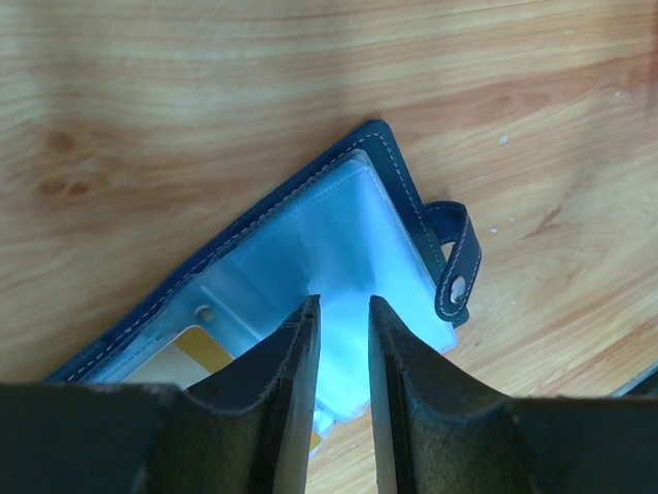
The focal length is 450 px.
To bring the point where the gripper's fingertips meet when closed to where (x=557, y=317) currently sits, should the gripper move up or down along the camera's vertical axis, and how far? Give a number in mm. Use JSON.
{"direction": "down", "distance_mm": 22}

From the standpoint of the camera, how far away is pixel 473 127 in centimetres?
15.8

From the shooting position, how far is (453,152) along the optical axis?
0.522 ft

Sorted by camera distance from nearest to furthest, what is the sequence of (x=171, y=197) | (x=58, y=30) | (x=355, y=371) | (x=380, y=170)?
(x=58, y=30)
(x=171, y=197)
(x=380, y=170)
(x=355, y=371)

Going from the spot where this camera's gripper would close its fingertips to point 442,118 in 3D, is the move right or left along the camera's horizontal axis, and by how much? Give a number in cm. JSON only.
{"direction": "right", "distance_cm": 3.4}

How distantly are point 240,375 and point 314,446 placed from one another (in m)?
0.11

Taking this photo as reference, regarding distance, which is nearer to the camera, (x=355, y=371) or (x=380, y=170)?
(x=380, y=170)

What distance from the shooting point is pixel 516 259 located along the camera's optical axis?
8.17 inches

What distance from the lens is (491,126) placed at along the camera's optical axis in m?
0.16

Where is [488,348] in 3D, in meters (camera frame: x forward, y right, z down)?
(0.230, 0.085, 0.053)

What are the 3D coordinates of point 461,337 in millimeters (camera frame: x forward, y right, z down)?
(212, 64, 44)

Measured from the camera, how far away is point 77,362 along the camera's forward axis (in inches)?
4.84

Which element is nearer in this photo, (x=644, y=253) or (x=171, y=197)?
(x=171, y=197)

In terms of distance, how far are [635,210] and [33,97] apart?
11.05 inches

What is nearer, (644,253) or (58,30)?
(58,30)

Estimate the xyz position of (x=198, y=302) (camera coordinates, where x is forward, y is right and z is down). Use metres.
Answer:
(0.128, -0.037, 0.016)

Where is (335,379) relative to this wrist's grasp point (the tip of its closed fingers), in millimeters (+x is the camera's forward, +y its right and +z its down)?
(19, -2, 31)

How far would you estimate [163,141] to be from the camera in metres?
0.11

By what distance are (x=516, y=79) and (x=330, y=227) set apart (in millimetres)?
90

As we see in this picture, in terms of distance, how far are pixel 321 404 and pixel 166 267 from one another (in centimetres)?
8.3

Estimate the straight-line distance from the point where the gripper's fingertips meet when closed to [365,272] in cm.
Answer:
1.3

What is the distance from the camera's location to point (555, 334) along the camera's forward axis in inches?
10.31

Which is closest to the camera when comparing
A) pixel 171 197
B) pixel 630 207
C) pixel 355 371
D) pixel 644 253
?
pixel 171 197

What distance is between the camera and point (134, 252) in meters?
0.12

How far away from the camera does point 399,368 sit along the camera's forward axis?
0.08 meters

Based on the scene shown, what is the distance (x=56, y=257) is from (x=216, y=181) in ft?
0.14

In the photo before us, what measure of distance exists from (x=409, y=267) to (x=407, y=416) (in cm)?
10.3
